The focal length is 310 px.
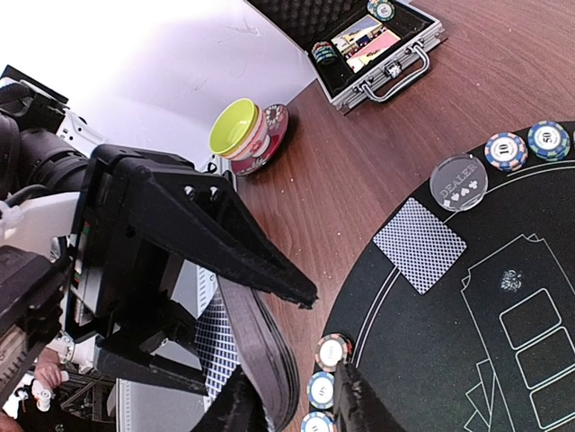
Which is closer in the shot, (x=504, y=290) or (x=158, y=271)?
(x=158, y=271)

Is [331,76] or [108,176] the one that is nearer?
[108,176]

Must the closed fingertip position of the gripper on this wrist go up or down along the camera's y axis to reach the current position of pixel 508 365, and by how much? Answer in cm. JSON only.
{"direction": "down", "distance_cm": 6.4}

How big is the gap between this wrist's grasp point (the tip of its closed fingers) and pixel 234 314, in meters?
0.030

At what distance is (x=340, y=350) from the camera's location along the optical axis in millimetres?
279

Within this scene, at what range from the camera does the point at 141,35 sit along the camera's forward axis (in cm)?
47.3

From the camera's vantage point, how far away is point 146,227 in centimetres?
10.1

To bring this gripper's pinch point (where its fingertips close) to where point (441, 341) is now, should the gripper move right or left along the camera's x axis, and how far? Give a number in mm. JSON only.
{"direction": "right", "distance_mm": 126}

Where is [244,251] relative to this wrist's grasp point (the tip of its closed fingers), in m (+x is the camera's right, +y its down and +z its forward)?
(-0.019, -0.041, 0.018)

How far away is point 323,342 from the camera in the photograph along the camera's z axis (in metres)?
0.294

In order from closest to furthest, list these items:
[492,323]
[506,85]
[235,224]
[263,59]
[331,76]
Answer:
[235,224] → [492,323] → [506,85] → [331,76] → [263,59]

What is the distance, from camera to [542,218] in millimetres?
200

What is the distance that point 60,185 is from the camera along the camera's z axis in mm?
121

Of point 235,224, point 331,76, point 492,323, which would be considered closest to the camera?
point 235,224

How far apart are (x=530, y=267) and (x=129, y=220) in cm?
27.4

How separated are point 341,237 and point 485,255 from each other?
0.549ft

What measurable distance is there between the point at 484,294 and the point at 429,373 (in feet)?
0.267

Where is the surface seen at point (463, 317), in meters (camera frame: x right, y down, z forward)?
(0.145, 0.087, 0.220)

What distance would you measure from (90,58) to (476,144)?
0.681 metres

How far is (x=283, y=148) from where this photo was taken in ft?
1.691

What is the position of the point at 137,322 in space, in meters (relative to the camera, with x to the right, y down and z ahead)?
(-0.080, 0.056, 0.137)

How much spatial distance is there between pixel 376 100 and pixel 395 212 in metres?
0.171

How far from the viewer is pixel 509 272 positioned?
0.206 metres

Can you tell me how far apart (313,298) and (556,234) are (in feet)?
0.732

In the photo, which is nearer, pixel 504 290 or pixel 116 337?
pixel 116 337

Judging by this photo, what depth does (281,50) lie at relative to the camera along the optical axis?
56.0 centimetres

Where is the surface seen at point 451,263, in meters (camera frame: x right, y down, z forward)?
(0.143, 0.045, 0.247)
